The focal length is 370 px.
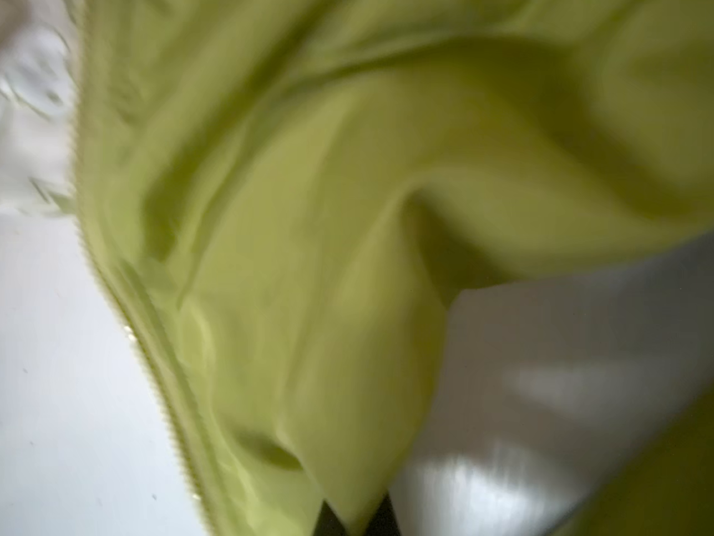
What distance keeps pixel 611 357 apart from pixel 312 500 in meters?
0.11

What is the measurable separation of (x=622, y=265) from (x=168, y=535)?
225 mm

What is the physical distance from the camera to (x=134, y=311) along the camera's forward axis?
16.5cm

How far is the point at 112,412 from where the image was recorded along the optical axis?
0.641 feet

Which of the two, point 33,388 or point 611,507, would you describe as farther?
point 33,388

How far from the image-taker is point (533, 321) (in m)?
0.11

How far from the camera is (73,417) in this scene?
0.695ft

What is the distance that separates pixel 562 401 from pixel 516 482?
29 millimetres

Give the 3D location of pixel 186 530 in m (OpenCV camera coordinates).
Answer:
(-0.083, 0.119, 0.178)

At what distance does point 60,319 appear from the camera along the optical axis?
8.29 inches

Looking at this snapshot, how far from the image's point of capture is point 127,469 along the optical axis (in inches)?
7.63

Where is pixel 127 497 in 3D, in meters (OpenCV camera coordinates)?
(-0.123, 0.115, 0.196)

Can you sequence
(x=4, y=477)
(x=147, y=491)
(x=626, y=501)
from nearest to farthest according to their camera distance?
(x=626, y=501), (x=147, y=491), (x=4, y=477)

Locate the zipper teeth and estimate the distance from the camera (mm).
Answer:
(155, 366), 166 mm

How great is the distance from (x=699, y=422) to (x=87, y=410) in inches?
10.42

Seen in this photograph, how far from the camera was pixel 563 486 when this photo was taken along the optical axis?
10.9 centimetres

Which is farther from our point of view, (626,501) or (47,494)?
(47,494)

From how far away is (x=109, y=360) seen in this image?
19.4 centimetres
